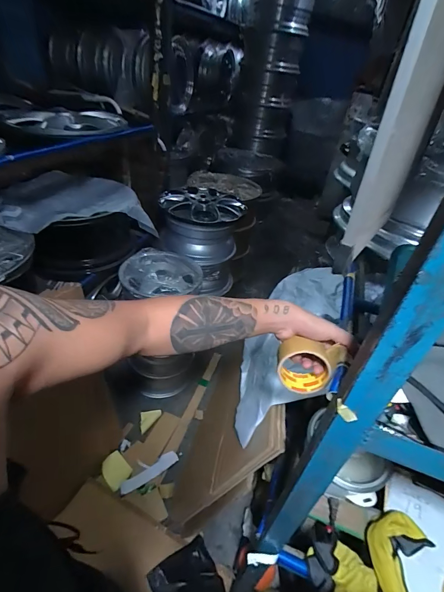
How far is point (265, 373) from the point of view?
961 mm

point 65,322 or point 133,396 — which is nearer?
point 65,322

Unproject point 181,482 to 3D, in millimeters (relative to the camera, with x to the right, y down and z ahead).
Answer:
(-195, 893, 1509)

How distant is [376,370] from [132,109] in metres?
2.263

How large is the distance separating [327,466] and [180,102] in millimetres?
2541

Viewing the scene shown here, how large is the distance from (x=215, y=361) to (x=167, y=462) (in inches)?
31.66

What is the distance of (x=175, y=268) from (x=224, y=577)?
1329 millimetres

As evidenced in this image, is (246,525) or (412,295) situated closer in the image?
(412,295)

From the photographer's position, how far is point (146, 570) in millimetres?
1239

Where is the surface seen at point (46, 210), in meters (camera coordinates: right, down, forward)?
(-0.794, -0.386, 1.432)

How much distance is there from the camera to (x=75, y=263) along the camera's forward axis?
1.518 metres

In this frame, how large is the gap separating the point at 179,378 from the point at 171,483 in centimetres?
60.2

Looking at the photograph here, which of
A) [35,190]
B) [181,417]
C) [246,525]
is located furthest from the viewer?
[181,417]

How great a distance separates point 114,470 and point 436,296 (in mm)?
1622

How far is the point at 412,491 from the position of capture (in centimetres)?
88.4

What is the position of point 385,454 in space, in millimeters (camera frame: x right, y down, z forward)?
(211, 205, 408)

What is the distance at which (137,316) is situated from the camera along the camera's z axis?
0.405 metres

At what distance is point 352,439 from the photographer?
0.417m

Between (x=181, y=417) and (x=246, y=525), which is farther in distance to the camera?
(x=181, y=417)

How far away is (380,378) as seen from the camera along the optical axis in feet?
1.142

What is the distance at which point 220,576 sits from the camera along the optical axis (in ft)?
4.004

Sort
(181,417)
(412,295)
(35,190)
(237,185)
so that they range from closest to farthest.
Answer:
(412,295) < (35,190) < (181,417) < (237,185)

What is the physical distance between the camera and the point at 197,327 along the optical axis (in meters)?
0.449
